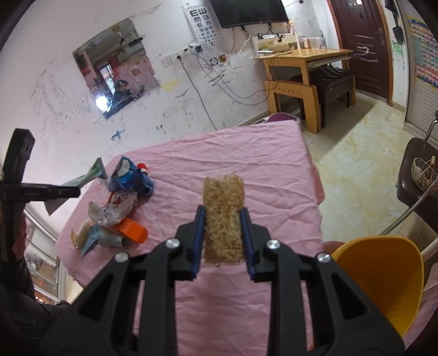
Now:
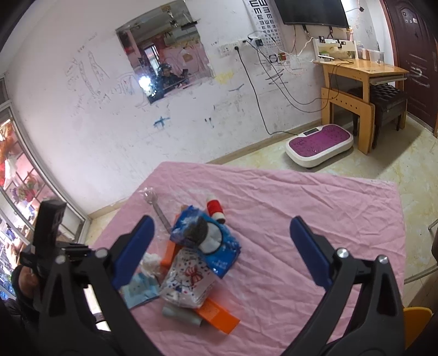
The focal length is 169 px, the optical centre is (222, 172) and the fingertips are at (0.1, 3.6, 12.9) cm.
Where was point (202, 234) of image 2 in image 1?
[119, 167]
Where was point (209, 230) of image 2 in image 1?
[123, 163]
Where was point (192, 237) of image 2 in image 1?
[114, 171]
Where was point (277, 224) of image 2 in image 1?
[181, 167]
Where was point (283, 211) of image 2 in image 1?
[187, 158]
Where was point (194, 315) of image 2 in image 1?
[118, 234]
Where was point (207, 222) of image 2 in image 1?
[123, 159]
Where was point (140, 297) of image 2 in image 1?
[89, 241]
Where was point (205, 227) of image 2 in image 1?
[121, 162]
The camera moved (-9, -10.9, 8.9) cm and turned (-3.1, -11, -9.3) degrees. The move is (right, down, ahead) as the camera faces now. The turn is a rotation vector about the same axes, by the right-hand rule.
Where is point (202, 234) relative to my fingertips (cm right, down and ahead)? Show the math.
Match in image 1: (119, 167)
Lens distortion: too large to triangulate
Depth ≈ 16.6 cm
Right of the camera ≈ -2.0 cm
Down from the camera ≈ 6.4 cm
Offset = (right, down, depth) - fingertips = (-2.0, 6.4, 16.6) - (0.1, 3.6, 12.9) = (-2.1, 2.8, 3.7) cm
Between the fingers? no
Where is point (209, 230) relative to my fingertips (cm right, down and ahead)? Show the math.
Match in image 1: (123, 163)
Lens distortion: too large to triangulate
Depth ≈ 16.6 cm
Right of the camera ≈ -1.3 cm
Down from the camera ≈ 6.0 cm
Offset = (right, down, depth) - fingertips = (-1.3, 6.0, 16.6) - (0.1, 3.6, 12.9) = (-1.4, 2.4, 3.7) cm
Between the fingers? no
